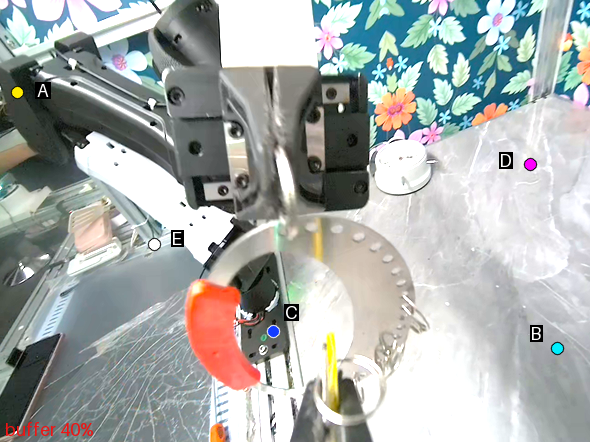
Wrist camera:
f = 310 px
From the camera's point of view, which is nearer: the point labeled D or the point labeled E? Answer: the point labeled D
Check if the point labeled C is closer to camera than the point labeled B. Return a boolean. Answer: false
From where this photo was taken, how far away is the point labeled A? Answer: 327 mm
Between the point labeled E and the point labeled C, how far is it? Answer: 419 mm
